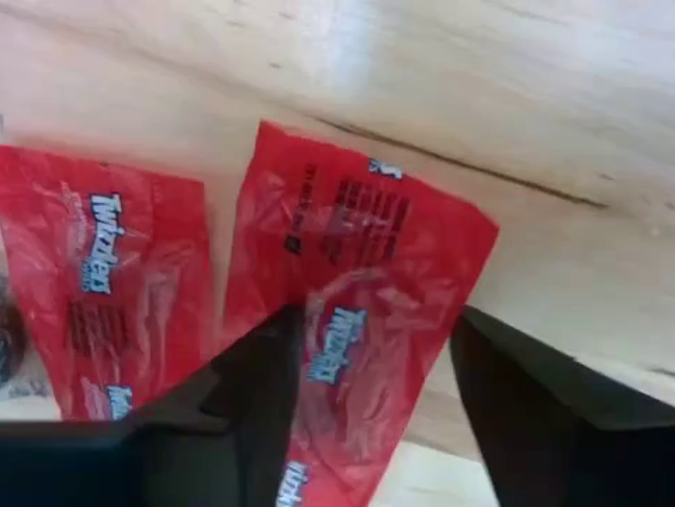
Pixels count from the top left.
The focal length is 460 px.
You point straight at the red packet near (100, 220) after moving 2.5 in to the left and 1.1 in up.
